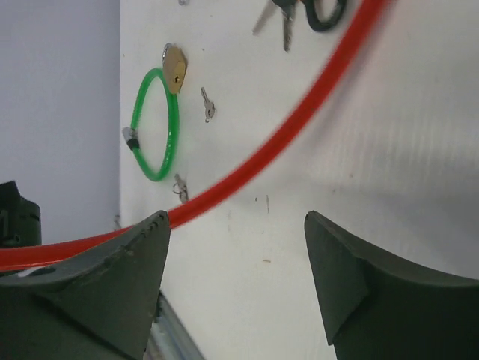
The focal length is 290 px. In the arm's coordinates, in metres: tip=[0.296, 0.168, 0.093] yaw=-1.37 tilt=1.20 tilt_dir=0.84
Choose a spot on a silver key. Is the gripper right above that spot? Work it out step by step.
Silver key: at (210, 109)
Going straight down, the gripper lands at: (335, 207)
Error right in the picture ~ -0.166 m
Error up in the picture ~ 0.092 m
Picture right, in the arm's axes = (cos(yaw), sin(yaw)) = (cos(-1.37), sin(-1.37)) = (0.199, -0.980)
Picture up, in the arm's axes = (-sin(yaw), cos(yaw)) = (0.980, 0.199)
Move = error right * picture right + error up * picture up = -0.166 * (0.199, -0.980) + 0.092 * (0.980, 0.199) = (0.057, 0.181) m
Target = tip + move = (0.296, 0.168) + (0.057, 0.181) = (0.353, 0.349) m
Distance to move = sqrt(0.057**2 + 0.181**2) = 0.190 m
Lined up (within 0.02 m)? 0.190 >= 0.02, so no
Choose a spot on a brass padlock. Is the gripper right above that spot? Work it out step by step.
Brass padlock: at (175, 64)
Going straight down, the gripper lands at: (335, 207)
Error right in the picture ~ -0.236 m
Error up in the picture ~ 0.160 m
Picture right, in the arm's axes = (cos(yaw), sin(yaw)) = (cos(-1.37), sin(-1.37)) = (0.199, -0.980)
Picture up, in the arm's axes = (-sin(yaw), cos(yaw)) = (0.980, 0.199)
Move = error right * picture right + error up * picture up = -0.236 * (0.199, -0.980) + 0.160 * (0.980, 0.199) = (0.110, 0.263) m
Target = tip + move = (0.296, 0.168) + (0.110, 0.263) = (0.406, 0.431) m
Distance to move = sqrt(0.110**2 + 0.263**2) = 0.285 m
Lined up (within 0.02 m)? 0.285 >= 0.02, so no
